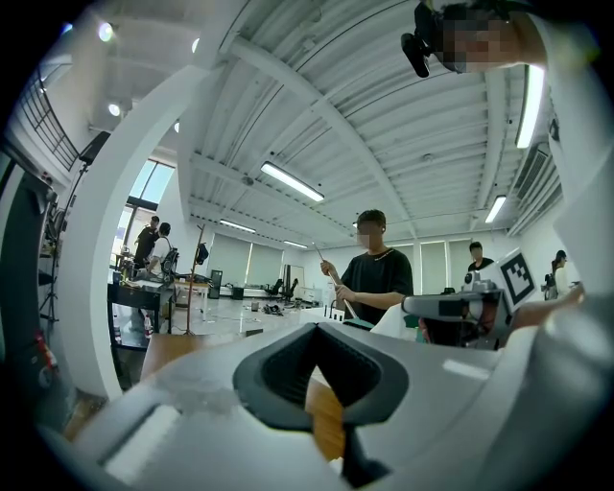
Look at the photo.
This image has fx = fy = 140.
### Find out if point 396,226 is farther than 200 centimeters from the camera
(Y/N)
Y.

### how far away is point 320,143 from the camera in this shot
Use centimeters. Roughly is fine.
Point 320,143 sits about 170 centimeters away.

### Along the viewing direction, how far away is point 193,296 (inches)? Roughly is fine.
153 inches.

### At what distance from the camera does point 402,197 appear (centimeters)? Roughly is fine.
Looks like 257 centimeters.

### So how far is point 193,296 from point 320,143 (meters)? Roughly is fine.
I'd say 5.48 meters.

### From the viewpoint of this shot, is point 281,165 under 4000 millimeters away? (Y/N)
Y.

